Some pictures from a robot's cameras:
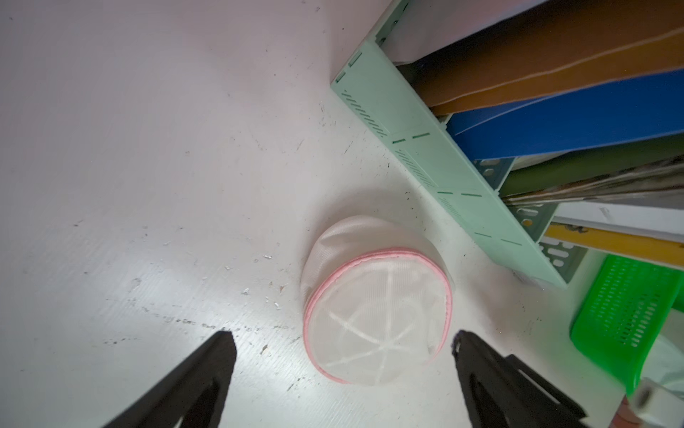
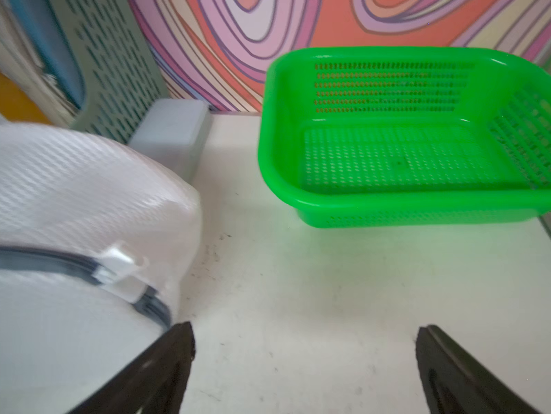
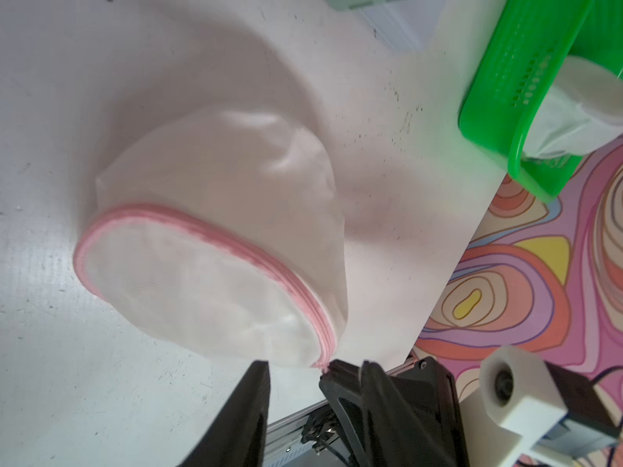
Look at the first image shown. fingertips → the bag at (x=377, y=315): 14 centimetres
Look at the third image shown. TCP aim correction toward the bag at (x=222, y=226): left 4 centimetres / up 3 centimetres
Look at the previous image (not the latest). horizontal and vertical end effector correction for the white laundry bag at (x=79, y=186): left 18 centimetres / up 2 centimetres
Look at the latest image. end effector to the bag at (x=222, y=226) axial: 5 centimetres
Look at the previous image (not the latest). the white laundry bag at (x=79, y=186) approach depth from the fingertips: 10 centimetres
